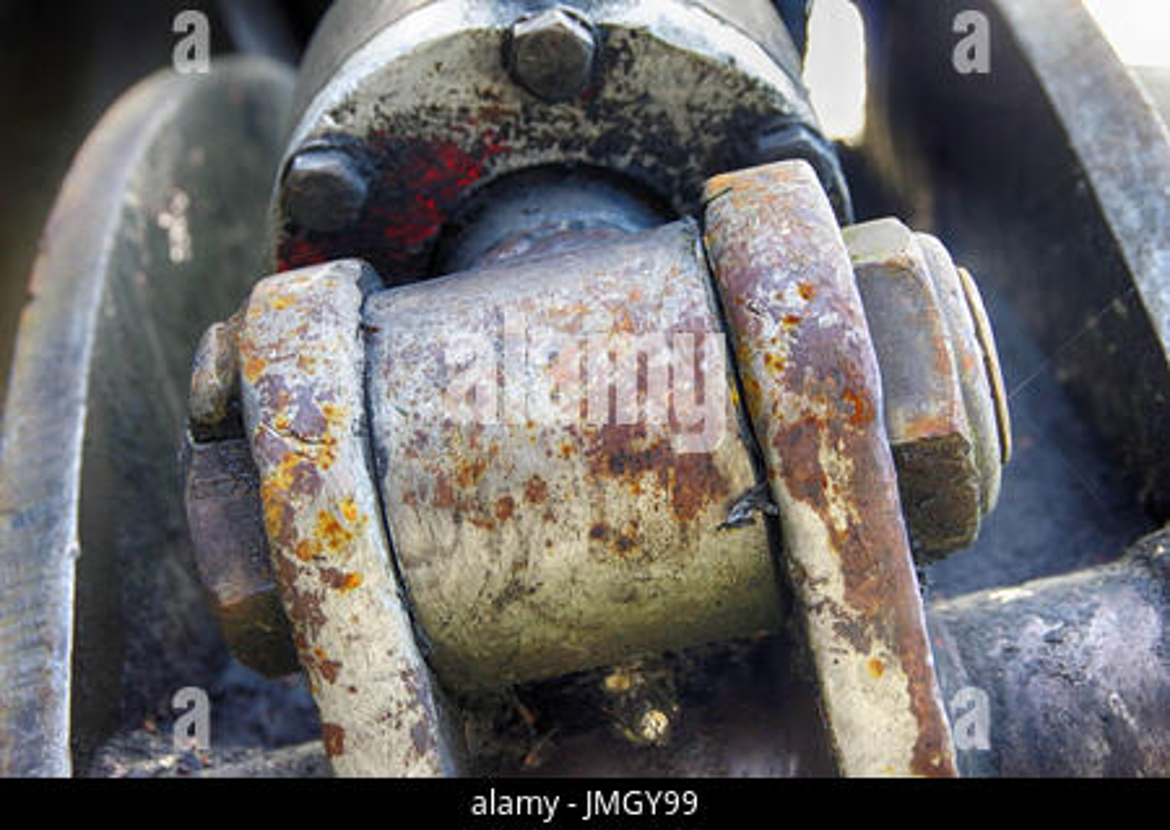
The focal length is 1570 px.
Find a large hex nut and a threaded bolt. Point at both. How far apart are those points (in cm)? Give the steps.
Large hex nut: at (921, 388), depth ~ 33.7 cm
Threaded bolt: at (326, 188), depth ~ 42.9 cm
Difference in the image plane ~ 15.3 cm
Depth difference = 42.9 - 33.7 = 9.2 cm
Distance = sqrt(difference in the image plane**2 + depth difference**2) = sqrt(15.3**2 + 9.2**2) = 17.9 cm
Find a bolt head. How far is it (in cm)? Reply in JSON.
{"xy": [802, 149], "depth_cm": 43.2}
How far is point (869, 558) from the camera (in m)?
0.324
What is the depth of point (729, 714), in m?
0.413
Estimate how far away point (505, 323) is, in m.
0.346
